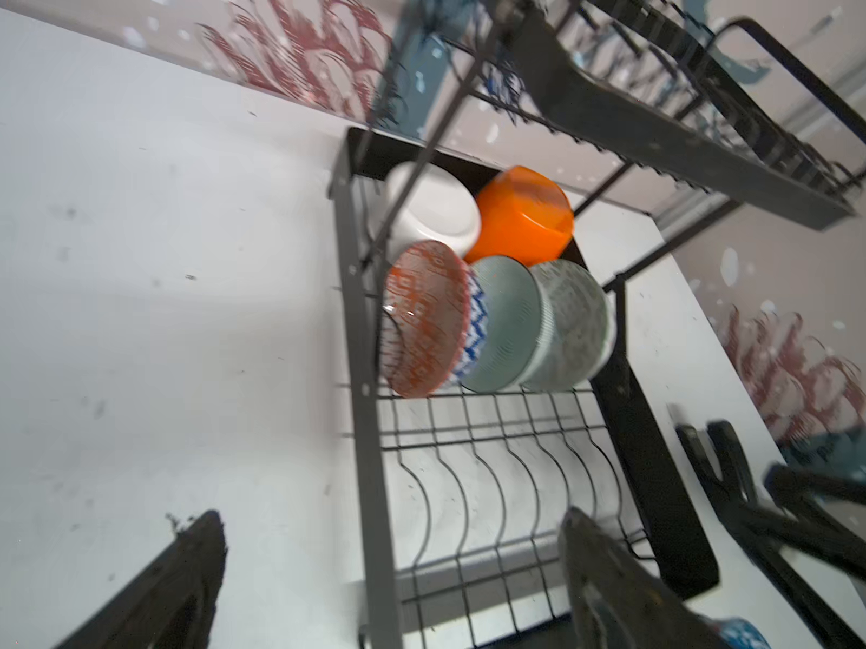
Question: To narrow the gripper's gap from the dish rack at column 473, row 467, is a move to the left or to the right needed?
Answer: Right.

Question: Robot gripper question: is the red bowl at column 426, row 285 more than 0.48 m from the fingertips in a straight line? Reply YES or NO.
Answer: NO.

Question: Should the dish rack at column 473, row 467 go down or up in the frame in order to reach the red bowl at column 426, row 285?
Answer: Up.

Question: Is a 0.29 m forward movement of the gripper going to overshoot the dish rack at column 473, row 467 with the fingertips? Reply YES or NO.
Answer: YES.

